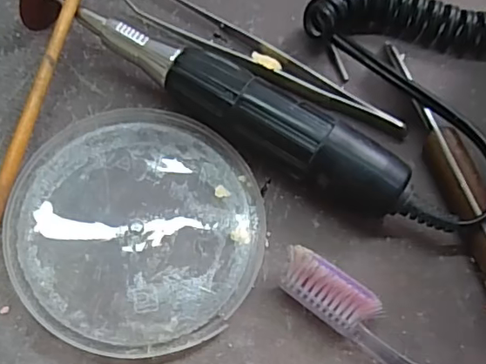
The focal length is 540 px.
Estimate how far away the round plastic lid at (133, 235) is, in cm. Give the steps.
Edge pixels: (1, 233), (265, 233)
True size ≈ 11.0 cm
Size in the image = 265 - 1 = 264 px
Depth = focal length × true size / size in the image = 540 × 11.0 / 264 = 22.5 cm
